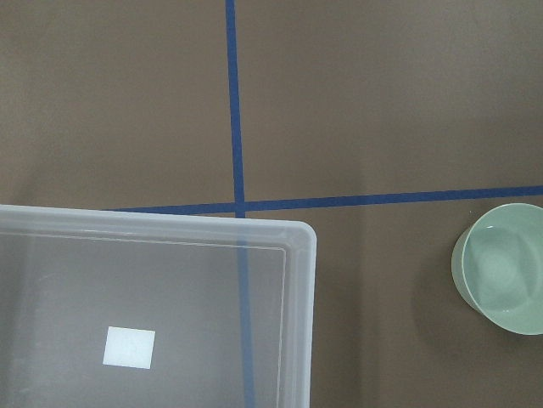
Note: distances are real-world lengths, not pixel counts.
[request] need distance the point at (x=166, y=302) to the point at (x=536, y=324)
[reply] Approx. 35.5 centimetres
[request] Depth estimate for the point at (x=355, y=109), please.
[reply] Approx. 42.2 centimetres
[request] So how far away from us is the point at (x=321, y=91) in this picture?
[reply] Approx. 42.3 centimetres
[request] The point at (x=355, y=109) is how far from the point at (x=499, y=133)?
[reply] Approx. 15.9 centimetres
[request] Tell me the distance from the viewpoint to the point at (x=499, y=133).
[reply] Approx. 42.5 centimetres
